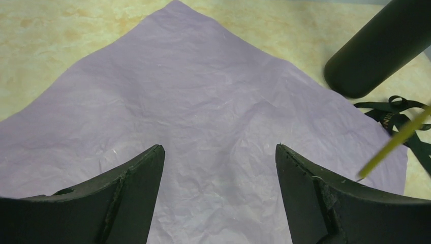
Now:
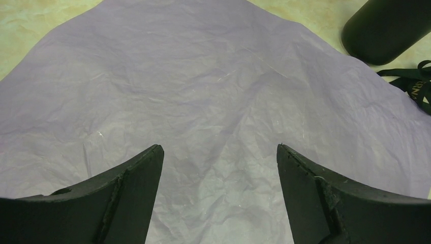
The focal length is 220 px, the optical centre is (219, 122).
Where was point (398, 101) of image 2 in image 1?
[372, 129]
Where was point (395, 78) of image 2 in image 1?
[369, 109]
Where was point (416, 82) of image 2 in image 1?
[386, 114]
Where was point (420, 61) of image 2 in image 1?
[390, 96]
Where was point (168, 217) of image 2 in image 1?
[171, 227]
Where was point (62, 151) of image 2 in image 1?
[80, 165]
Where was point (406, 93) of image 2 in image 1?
[379, 123]
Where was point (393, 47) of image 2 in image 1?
[365, 84]
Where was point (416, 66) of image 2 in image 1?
[387, 100]
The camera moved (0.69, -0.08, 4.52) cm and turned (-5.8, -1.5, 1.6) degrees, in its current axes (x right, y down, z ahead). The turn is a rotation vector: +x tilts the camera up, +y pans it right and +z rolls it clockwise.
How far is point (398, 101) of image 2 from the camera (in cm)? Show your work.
In image 1: (372, 129)
Lens distortion: small
With the camera's turn undone = (372, 129) rotated by (5.8, 1.5, -1.6) degrees = (381, 102)
Disparity in x = 381 - 398 = -17 px
Pixels from centre = 381 - 219 = 162 px
Depth = (focal length * move right - pixels from centre * move ahead) / disparity = (220 * 0.69 - 162 * 4.52) / (-17) = (151.8 - 732.24) / (-17) = -580.44 / (-17) = 34.1 cm
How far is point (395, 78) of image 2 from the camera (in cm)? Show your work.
In image 1: (369, 109)
Lens distortion: small
With the camera's turn undone = (369, 109) rotated by (5.8, 1.5, -1.6) degrees = (379, 82)
Disparity in x = 379 - 395 = -16 px
Pixels from centre = 379 - 219 = 160 px
Depth = (focal length * move right - pixels from centre * move ahead) / disparity = (220 * 0.69 - 160 * 4.52) / (-16) = (151.8 - 723.2) / (-16) = -571.4 / (-16) = 35.7 cm
